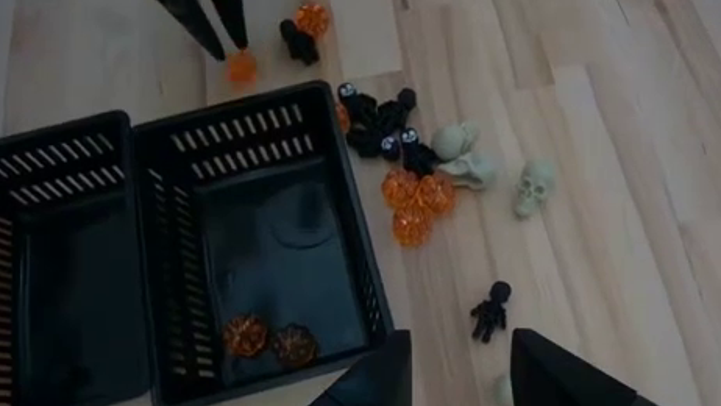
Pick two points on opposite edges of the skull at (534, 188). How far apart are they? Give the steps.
Real span ≈ 3.7 cm
Edge pixels: (525, 217), (543, 161)
Apparent span = √((543 - 525)² + (217 - 161)²) = 59 px
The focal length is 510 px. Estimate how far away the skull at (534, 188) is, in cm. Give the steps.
Depth = focal length · real span / apparent span = 510 · 3.7 / 59 = 32.0 cm
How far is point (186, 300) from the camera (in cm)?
27.0
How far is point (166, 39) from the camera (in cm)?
35.6
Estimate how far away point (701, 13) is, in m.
0.36
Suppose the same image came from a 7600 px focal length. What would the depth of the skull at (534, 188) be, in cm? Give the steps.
Depth = focal length · real span / apparent span = 7600 · 3.7 / 59 = 476.6 cm
